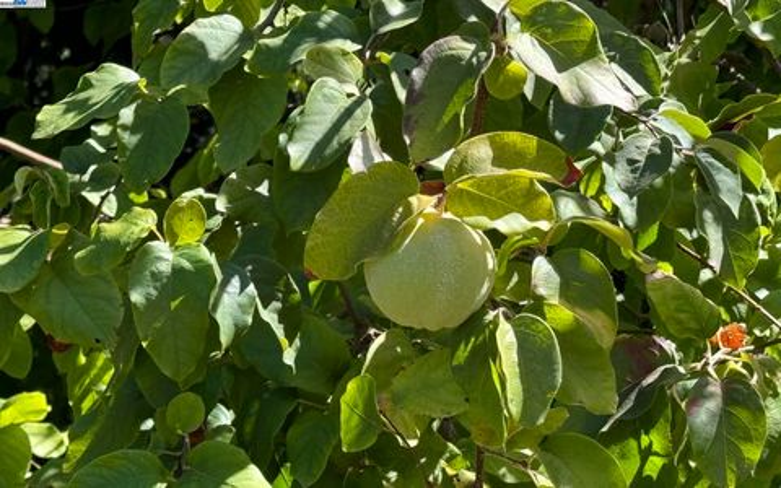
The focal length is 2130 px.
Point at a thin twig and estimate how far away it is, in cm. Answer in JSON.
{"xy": [479, 109], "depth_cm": 131.9}
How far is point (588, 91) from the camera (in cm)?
125.7
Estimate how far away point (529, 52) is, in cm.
125.8
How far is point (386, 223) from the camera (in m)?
1.204
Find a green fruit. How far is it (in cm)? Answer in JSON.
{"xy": [433, 274], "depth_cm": 119.1}
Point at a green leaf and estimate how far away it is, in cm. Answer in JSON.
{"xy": [171, 305], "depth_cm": 128.3}
